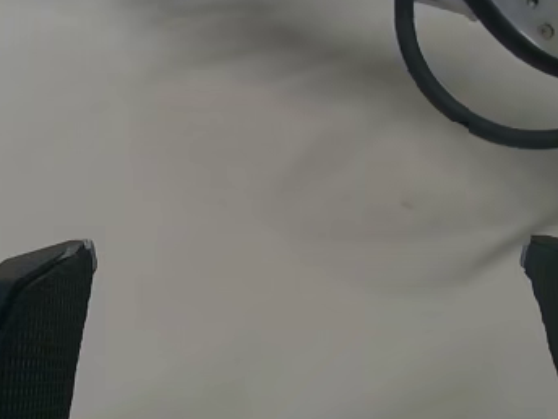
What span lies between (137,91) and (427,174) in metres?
0.129

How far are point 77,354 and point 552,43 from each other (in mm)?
211

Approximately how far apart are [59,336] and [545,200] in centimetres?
22.8

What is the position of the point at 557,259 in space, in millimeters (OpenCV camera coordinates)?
(41, 7, 96)

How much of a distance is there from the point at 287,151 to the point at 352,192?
0.032 meters

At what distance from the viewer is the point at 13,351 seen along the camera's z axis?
70mm

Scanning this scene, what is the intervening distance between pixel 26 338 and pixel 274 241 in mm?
157

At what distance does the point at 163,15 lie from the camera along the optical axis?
31.9 centimetres

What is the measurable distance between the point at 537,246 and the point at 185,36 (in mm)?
240

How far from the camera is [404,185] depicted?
10.14 inches

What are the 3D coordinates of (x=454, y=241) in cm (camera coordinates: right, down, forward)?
(6.6, 1.2, 24.1)

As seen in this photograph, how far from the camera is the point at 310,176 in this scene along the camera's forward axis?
254mm

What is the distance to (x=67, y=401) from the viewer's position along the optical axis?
3.44 inches

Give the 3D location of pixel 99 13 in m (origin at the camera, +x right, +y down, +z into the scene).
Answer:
(-0.090, -0.098, 0.314)

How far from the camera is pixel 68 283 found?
90 millimetres

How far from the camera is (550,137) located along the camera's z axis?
225mm

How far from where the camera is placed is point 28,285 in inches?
3.03

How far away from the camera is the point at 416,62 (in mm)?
240
